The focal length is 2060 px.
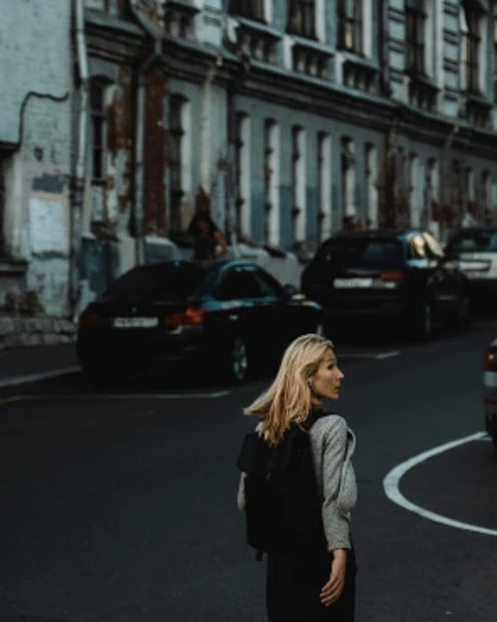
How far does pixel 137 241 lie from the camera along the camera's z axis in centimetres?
3196

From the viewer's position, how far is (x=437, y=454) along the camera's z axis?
1724cm

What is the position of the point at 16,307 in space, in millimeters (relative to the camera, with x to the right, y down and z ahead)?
(-3172, -47, 28223)

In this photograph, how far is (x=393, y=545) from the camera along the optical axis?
12.8 m

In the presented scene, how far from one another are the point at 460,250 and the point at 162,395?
48.9ft

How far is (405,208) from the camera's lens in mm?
45259

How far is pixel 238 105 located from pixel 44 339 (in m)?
9.09

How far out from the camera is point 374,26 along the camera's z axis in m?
43.5

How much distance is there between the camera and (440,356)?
27037 millimetres

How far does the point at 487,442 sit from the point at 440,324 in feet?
43.2

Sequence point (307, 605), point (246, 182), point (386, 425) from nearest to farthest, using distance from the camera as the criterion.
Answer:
point (307, 605) → point (386, 425) → point (246, 182)

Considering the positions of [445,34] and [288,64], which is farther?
[445,34]

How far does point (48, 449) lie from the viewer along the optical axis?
1732 cm

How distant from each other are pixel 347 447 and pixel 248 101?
30564 mm

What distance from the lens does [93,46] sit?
30757 millimetres

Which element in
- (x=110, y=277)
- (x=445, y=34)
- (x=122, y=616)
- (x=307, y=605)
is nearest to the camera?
(x=307, y=605)

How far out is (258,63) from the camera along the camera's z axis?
36.9 metres

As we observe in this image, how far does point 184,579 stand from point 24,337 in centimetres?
1701

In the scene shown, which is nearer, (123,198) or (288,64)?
(123,198)

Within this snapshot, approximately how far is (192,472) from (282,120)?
76.3 feet

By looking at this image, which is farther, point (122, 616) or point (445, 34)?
point (445, 34)

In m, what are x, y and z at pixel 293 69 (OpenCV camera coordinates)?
(0.86, -4.58, 39.09)

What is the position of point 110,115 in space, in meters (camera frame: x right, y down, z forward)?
(-2.12, -3.00, 31.63)
